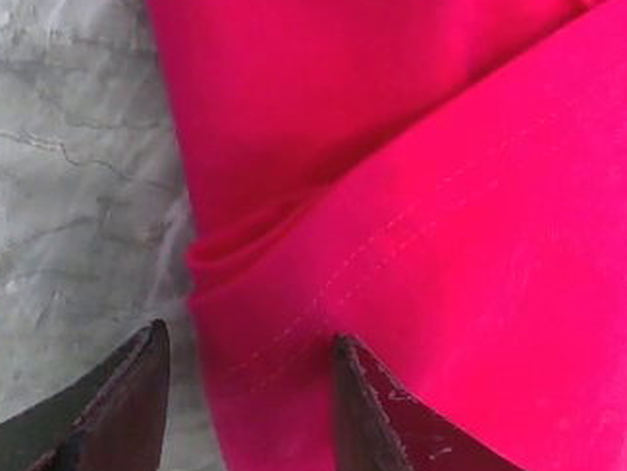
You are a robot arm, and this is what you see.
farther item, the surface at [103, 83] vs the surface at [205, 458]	surface at [205, 458]
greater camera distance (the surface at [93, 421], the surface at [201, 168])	surface at [201, 168]
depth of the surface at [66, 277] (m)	0.149
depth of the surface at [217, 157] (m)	0.147
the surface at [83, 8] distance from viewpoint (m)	0.134
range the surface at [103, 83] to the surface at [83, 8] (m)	0.014
